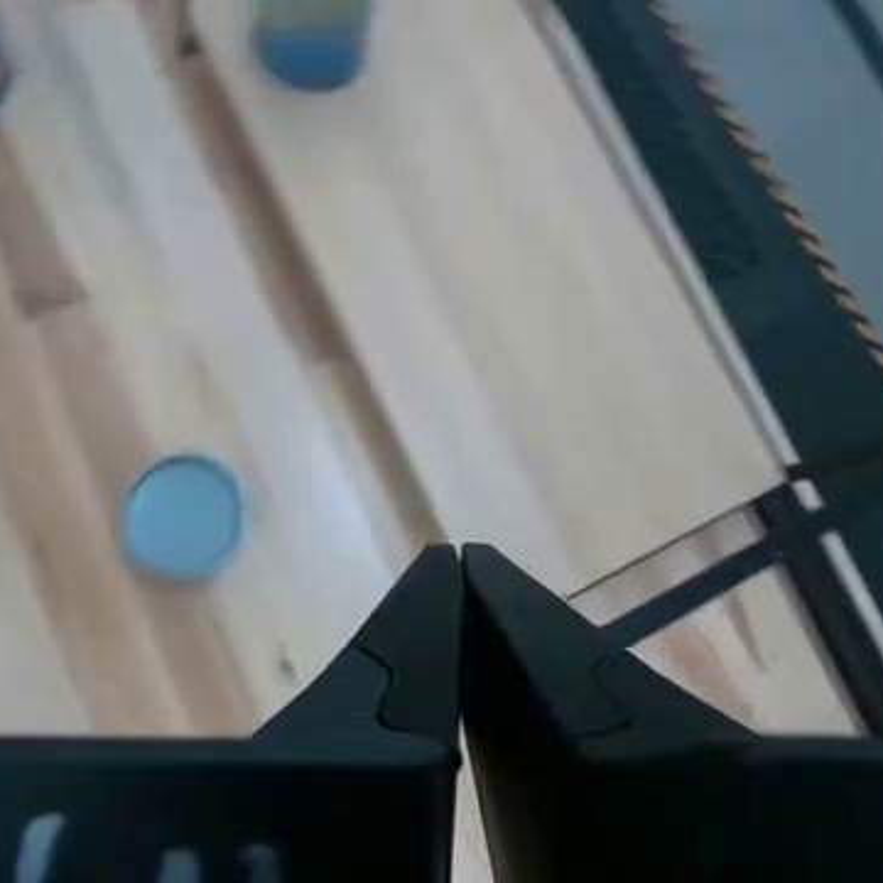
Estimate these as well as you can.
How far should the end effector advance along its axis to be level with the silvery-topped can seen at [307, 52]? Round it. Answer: 38 cm.
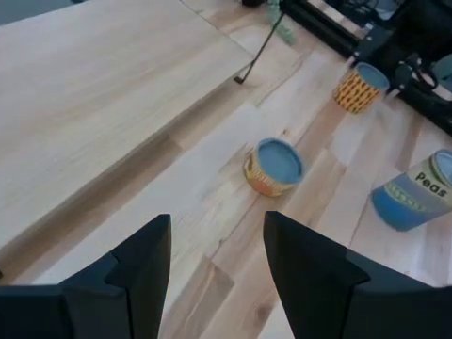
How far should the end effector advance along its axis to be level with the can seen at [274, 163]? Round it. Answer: 25 cm.
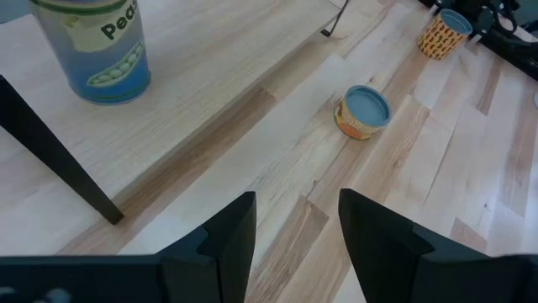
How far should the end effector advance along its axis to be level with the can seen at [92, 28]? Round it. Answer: 10 cm.
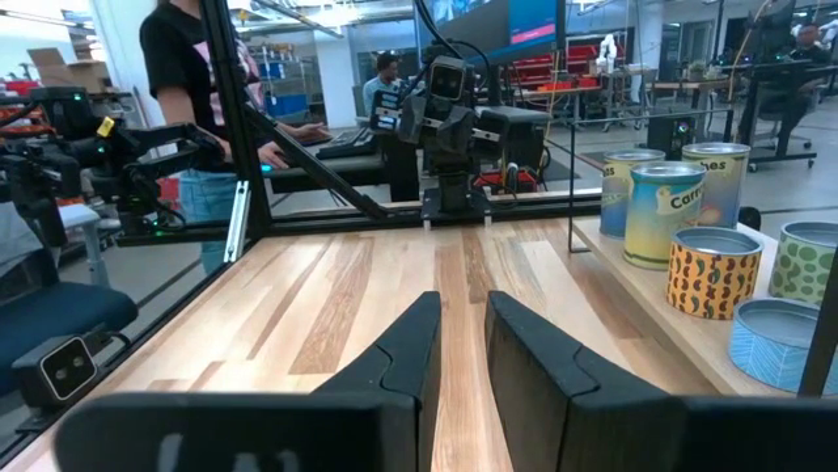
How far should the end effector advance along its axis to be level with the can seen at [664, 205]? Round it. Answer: 30 cm.
